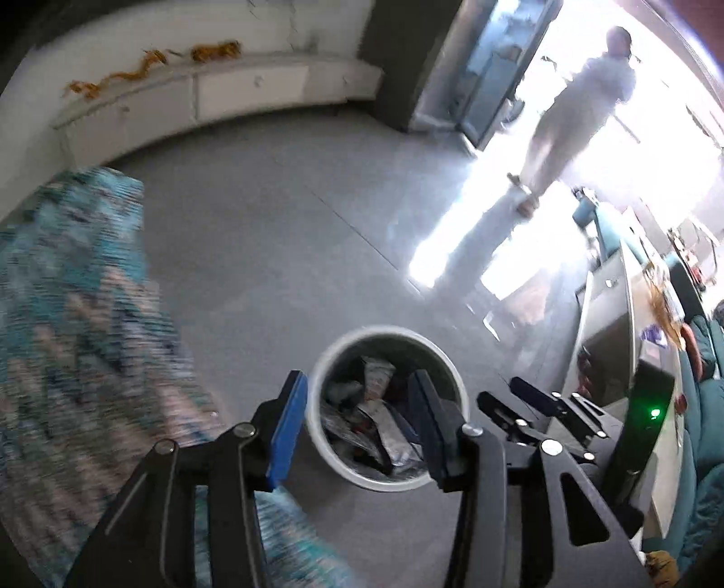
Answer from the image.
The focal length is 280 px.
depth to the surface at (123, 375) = 0.117 m
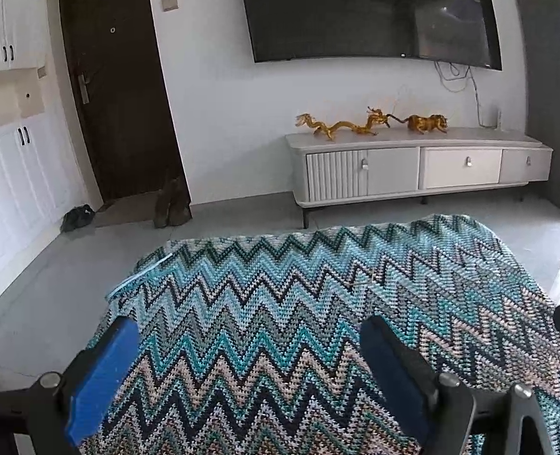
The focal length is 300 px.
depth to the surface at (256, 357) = 0.279 m
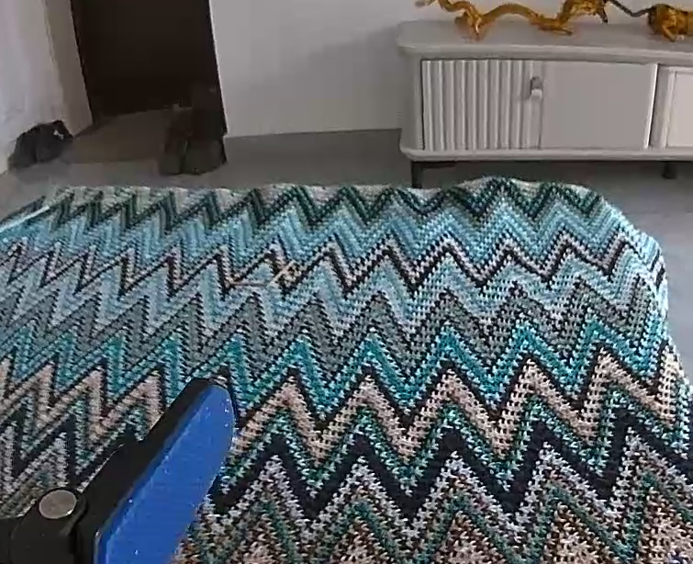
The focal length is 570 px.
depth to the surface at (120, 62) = 2.343 m
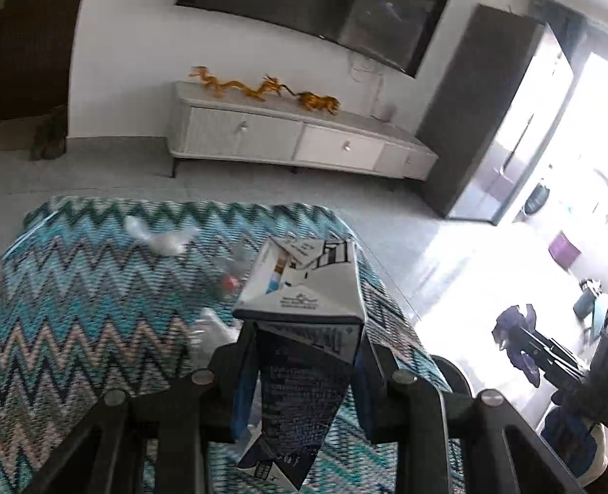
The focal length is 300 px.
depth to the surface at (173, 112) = 1.282 m
